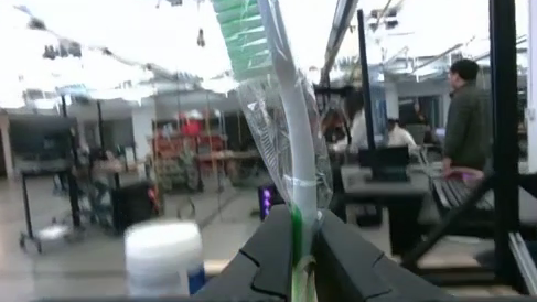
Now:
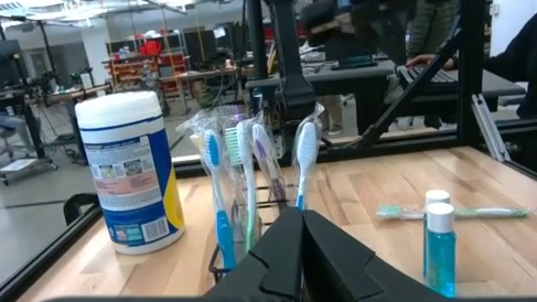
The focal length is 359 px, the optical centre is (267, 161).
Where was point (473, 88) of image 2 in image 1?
[510, 223]
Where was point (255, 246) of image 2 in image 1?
on the gripper
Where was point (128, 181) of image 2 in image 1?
out of view
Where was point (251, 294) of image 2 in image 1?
on the gripper
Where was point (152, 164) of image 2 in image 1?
hidden
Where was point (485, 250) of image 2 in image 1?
out of view
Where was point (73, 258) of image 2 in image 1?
out of view
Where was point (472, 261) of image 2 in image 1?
out of view
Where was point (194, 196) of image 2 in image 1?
out of view
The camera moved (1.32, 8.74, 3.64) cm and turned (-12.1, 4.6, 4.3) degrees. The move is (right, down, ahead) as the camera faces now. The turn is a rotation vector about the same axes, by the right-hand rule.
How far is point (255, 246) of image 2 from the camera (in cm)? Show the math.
Match in image 1: it moves with the camera, so can't triangulate
Depth by eye ≈ 7.9 cm
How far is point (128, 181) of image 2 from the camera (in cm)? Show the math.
Match in image 1: out of view, so can't triangulate
Depth by eye ≈ 45.3 cm
